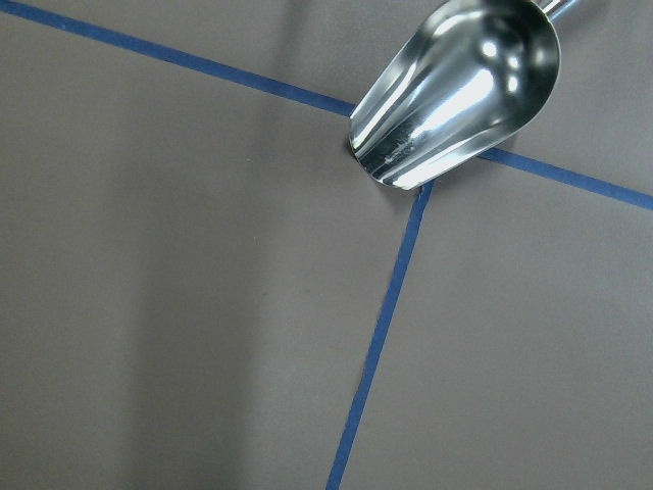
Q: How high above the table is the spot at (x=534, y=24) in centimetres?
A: 3.6 cm
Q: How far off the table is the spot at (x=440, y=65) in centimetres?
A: 2.6 cm
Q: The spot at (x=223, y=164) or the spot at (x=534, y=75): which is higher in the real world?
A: the spot at (x=534, y=75)
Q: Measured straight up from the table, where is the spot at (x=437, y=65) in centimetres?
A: 2.6 cm
